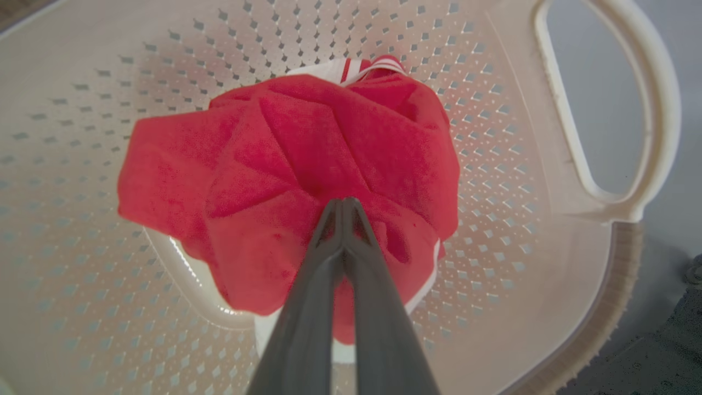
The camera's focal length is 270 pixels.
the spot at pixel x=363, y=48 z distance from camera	209 millimeters.
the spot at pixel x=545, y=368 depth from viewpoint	132 millimeters.
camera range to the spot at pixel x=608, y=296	136 millimeters.
